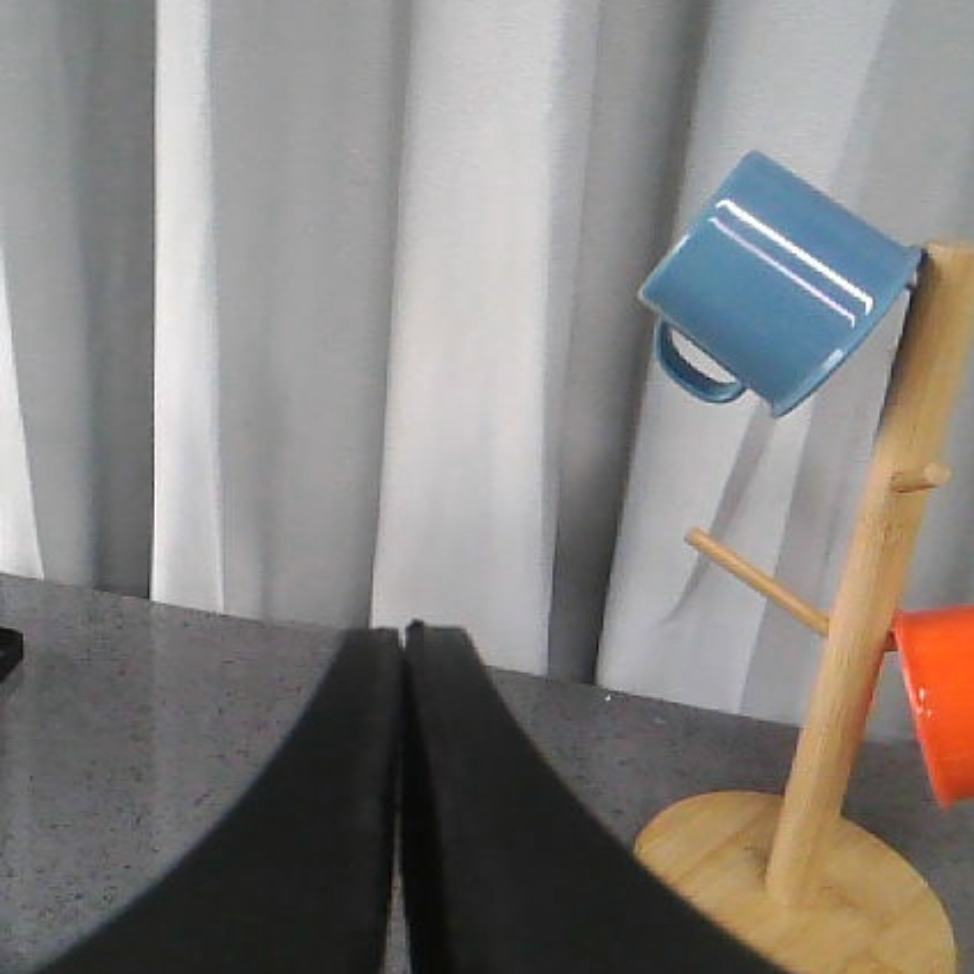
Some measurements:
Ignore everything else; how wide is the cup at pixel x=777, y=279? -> about 6.6 cm
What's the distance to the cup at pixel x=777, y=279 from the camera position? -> about 37.2 cm
